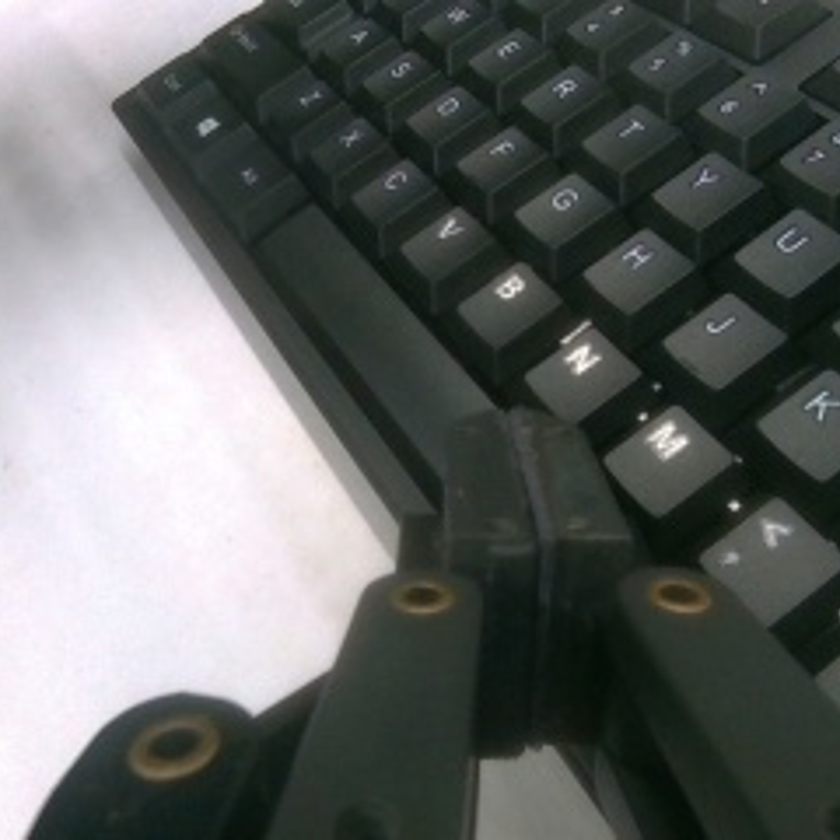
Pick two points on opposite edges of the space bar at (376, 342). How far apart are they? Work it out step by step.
True span ≈ 1.6 cm
Endpoints: (339, 375), (410, 313)
Span in the image = √((410 - 339)² + (375 - 313)²) = 94 px
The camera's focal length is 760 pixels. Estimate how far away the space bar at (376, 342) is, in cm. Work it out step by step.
Depth = focal length × true span / span in the image = 760 × 1.6 / 94 = 12.9 cm
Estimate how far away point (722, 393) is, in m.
0.108
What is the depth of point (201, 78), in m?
0.185
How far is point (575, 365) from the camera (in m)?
0.117
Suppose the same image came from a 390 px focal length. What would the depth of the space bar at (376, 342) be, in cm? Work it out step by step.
Depth = focal length × true span / span in the image = 390 × 1.6 / 94 = 6.6 cm
